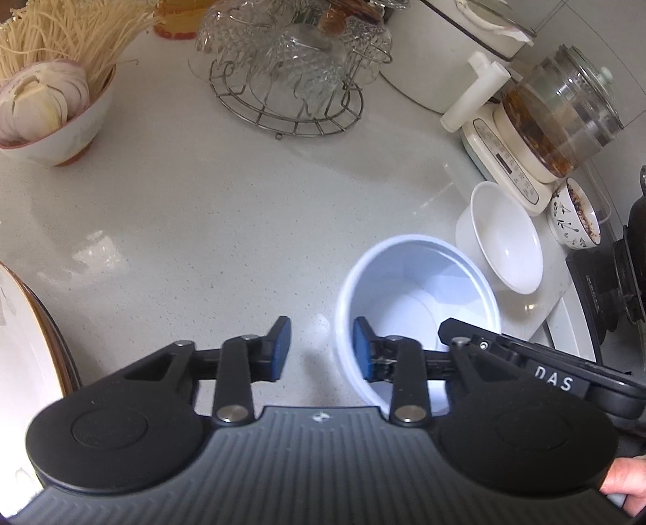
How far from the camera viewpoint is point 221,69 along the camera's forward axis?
26.0cm

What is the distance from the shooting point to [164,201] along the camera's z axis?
0.199 m

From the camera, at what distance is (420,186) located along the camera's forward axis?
295 mm

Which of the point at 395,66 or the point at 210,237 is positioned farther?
the point at 395,66

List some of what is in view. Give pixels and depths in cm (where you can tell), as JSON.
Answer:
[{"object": "brown-rimmed white plate", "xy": [24, 331]}, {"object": "pale blue bowl", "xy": [415, 299], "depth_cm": 20.7}, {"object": "white pot", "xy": [443, 53], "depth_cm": 27.6}]

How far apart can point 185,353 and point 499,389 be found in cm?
9.4

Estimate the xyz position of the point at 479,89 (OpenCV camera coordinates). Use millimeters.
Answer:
(172, -180, 264)

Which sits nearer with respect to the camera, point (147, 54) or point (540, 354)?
point (540, 354)

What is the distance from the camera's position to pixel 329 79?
0.666 ft

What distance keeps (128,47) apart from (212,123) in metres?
0.190

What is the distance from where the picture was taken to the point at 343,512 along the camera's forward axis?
3.4 centimetres

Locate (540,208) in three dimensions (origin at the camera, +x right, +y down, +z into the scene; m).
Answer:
(0.293, -0.060, 0.326)

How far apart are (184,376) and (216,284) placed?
0.401 ft

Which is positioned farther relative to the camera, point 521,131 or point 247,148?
point 521,131

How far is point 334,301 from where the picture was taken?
0.713 ft

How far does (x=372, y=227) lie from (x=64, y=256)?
0.812ft

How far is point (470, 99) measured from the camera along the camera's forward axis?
0.914 feet

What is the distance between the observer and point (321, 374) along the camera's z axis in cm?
19.3
